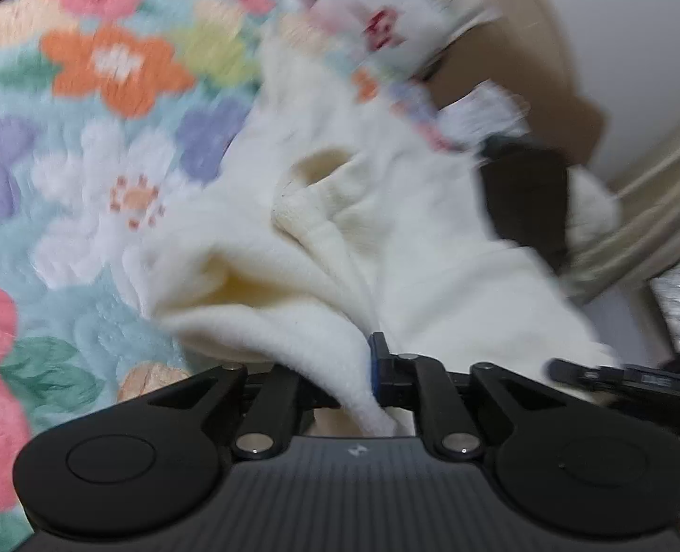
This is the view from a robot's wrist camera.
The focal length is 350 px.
The surface at [551, 234] sits deeper in the scene than the surface at [139, 377], by 48 centimetres.
The z-distance from the camera to the surface at [563, 13] is 71 centimetres.
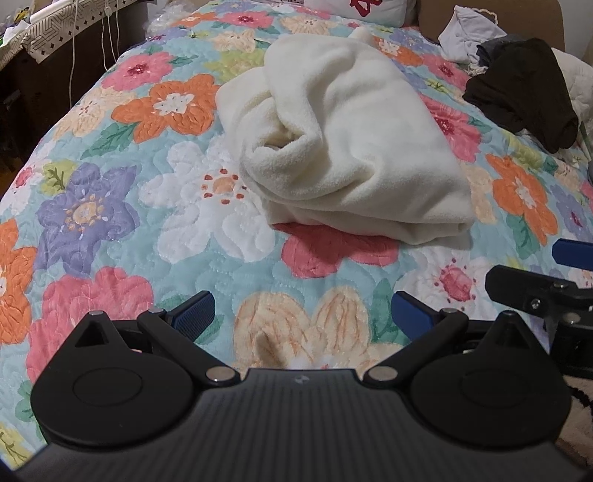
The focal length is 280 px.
The surface at [159, 140] sits deeper in the scene than the surface at [73, 291], by 12 centimetres.
The z-distance from the camera to the surface at [79, 259] is 21 centimetres.
